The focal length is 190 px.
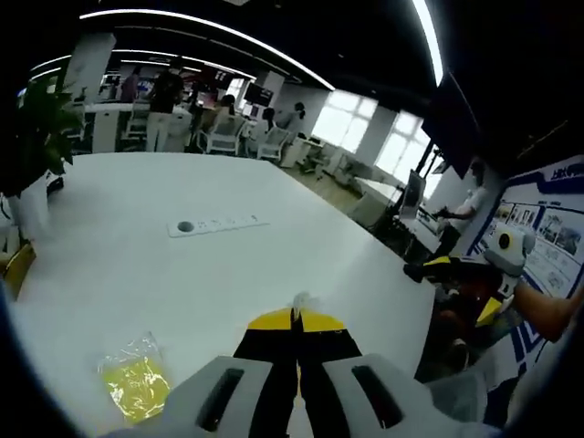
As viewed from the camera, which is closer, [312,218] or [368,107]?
[312,218]

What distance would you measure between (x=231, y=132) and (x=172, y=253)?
2.513 metres

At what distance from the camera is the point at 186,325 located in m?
0.229

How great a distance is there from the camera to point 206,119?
228.1 centimetres

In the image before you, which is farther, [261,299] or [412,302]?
[412,302]

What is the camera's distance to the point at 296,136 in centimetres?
359.4

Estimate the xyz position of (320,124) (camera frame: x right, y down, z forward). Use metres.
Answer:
(0.758, -2.837, 5.309)

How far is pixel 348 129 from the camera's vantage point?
485.7 centimetres

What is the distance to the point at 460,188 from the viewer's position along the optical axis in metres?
3.164

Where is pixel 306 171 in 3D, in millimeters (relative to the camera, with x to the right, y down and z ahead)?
(264, -1187, 4711)

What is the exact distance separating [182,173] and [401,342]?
87.3 centimetres

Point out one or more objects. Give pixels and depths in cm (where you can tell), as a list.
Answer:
- small clear scrap (302, 299)
- clear wrapper (135, 381)
- white table (183, 265): 32.2 cm
- socket strip (217, 224): 47.8 cm

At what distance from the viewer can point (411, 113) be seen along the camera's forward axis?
373.1cm

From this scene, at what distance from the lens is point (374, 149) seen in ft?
14.763

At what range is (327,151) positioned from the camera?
4907mm

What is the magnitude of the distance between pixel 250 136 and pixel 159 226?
9.359 ft

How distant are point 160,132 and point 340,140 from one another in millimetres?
4491

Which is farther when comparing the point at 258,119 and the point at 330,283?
the point at 258,119
